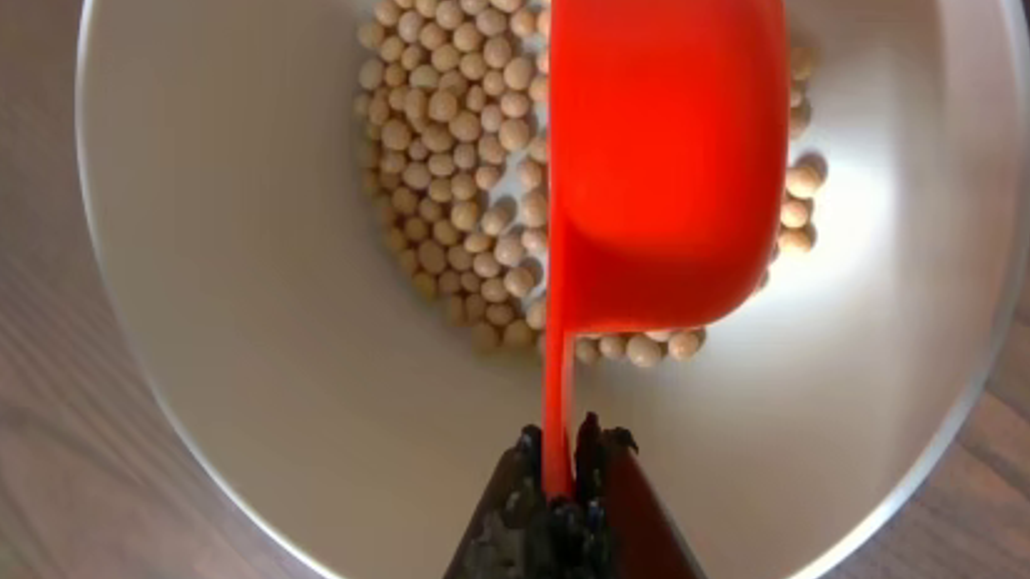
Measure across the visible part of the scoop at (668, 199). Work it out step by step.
True span ≈ 2.8 cm
Edges: (549, 197), (778, 202)
Apparent span = sqrt((778 - 549)^2 + (202 - 197)^2) = 229 px
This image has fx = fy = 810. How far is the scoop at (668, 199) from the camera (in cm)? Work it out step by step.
Distance = focal length * true span / apparent span = 810 * 2.8 / 229 = 9.9 cm
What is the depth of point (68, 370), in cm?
32.9
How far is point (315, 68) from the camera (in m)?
0.20
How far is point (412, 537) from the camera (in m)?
0.16
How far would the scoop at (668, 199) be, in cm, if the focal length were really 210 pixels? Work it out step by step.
Distance = focal length * true span / apparent span = 210 * 2.8 / 229 = 2.6 cm
